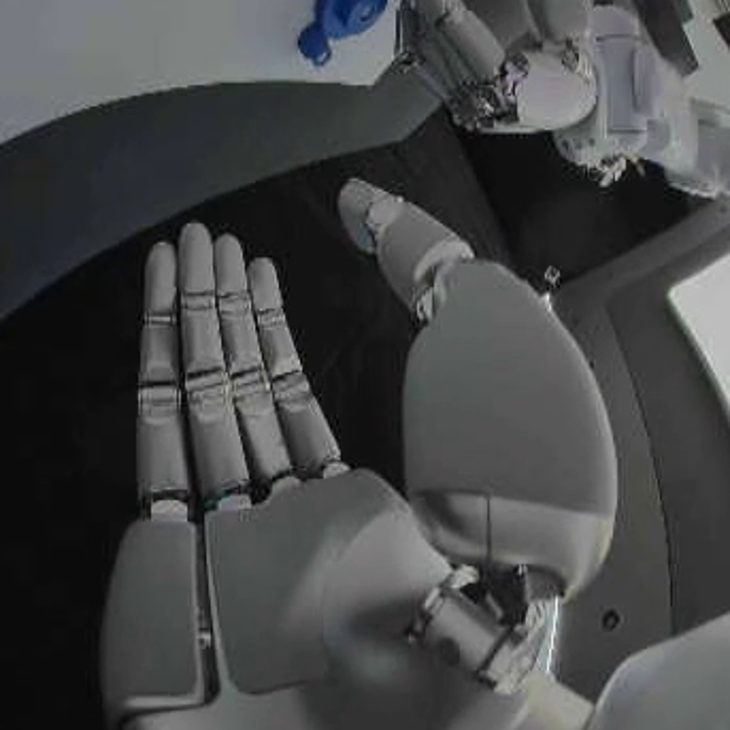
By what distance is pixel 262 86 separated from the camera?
0.584 feet

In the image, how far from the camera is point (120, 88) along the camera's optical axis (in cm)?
8.2

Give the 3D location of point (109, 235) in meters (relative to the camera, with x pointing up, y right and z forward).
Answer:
(0.087, -0.239, 0.187)

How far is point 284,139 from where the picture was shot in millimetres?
295

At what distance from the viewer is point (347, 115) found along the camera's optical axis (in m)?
0.358

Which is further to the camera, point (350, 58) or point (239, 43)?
point (350, 58)

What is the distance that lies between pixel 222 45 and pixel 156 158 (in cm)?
9.9

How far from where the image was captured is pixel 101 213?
15.5 cm

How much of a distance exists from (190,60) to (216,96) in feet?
0.182

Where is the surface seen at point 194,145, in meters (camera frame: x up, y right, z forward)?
(0.146, -0.147, 0.185)

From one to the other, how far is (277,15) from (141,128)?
4.31 inches

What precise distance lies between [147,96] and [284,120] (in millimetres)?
176

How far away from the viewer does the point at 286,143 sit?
31.0 centimetres

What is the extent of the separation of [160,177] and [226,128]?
70 mm

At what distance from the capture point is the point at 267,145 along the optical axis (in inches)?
10.98

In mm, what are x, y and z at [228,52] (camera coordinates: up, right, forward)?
(152, -84, 117)

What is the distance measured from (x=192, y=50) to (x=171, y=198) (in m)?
0.164

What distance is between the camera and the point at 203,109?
0.508 ft

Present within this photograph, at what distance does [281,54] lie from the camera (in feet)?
0.491
